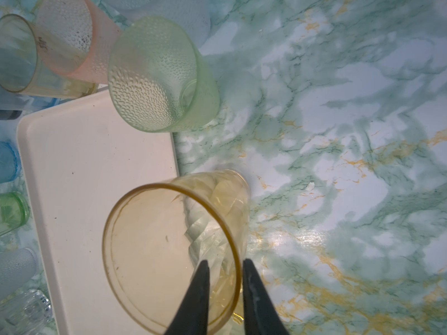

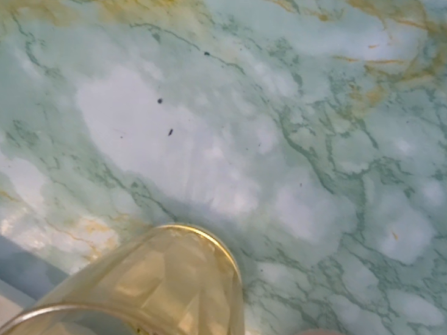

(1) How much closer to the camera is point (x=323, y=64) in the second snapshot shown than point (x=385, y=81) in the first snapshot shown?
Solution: 2.7 cm.
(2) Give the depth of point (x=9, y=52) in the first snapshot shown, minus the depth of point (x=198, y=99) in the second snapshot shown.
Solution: 4.7 cm.
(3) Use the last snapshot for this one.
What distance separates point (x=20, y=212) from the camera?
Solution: 19.0 cm.
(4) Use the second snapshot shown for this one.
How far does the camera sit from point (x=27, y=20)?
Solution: 17.0 cm.
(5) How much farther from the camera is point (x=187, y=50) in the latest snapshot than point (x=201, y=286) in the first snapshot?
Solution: 8.8 cm.
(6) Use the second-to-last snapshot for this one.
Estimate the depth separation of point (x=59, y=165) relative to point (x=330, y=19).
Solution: 11.2 cm.
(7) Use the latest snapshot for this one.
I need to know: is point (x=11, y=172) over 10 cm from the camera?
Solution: Yes.
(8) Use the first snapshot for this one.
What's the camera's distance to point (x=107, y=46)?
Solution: 17.7 cm.
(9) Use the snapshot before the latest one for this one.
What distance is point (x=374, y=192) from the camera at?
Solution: 19.4 cm.
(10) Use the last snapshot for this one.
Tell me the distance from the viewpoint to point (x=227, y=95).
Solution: 16.2 cm.
